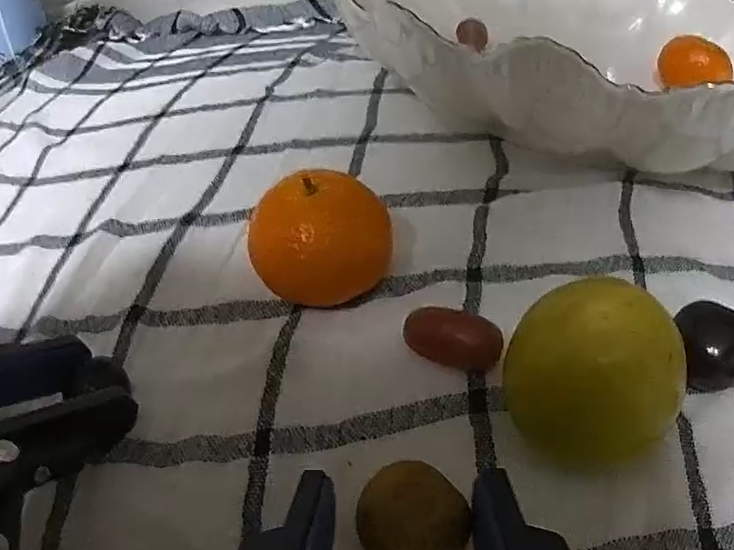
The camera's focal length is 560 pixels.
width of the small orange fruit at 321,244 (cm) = 4.5
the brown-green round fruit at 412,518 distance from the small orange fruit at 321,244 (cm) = 8.4
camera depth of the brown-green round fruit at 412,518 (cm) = 11.5
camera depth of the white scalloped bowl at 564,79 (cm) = 16.7
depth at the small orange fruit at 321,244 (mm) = 161
